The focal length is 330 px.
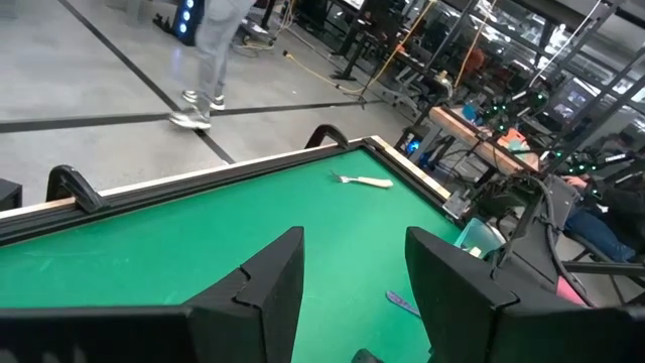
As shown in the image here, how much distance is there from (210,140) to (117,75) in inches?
31.12

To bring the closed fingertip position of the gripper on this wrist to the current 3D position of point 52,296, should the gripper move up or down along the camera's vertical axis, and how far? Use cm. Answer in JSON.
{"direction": "down", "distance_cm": 8.6}

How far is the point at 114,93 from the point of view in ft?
6.495

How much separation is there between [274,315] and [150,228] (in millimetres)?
402

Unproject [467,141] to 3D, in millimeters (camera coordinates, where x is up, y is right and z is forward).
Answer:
(262, 862, 1987)

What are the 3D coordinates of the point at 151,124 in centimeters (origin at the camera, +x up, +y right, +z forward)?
(35.7, -103.5, 192.6)

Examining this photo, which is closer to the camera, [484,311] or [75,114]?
[484,311]

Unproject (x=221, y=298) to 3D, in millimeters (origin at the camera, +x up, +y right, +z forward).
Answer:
(-21, -20, 61)

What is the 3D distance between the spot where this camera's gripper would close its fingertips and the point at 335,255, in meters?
0.436

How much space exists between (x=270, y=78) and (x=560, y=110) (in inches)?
115.89

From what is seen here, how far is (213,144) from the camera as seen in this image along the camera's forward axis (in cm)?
206.4

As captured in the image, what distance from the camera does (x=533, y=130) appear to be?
2.865m

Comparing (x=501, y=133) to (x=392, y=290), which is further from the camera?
(x=501, y=133)

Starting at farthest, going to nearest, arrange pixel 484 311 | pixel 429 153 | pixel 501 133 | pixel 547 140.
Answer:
1. pixel 547 140
2. pixel 429 153
3. pixel 501 133
4. pixel 484 311

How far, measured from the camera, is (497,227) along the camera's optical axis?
2.633ft

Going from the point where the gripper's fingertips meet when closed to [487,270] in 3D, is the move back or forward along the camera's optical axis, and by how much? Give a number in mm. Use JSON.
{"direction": "back", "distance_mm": 36}

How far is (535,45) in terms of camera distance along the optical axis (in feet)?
12.660

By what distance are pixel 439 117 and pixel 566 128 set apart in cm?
158.4

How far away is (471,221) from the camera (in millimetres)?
810

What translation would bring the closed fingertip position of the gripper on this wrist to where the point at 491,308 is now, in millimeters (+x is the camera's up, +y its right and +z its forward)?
(-4, 20, -50)

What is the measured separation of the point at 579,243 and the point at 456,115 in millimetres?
1163

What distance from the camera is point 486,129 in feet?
7.333

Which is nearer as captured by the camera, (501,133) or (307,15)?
(501,133)

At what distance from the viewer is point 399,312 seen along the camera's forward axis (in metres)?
0.505

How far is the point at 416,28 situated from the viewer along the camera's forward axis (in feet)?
13.319

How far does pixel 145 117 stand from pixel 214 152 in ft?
1.473

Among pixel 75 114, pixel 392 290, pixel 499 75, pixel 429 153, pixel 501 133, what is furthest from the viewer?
pixel 499 75
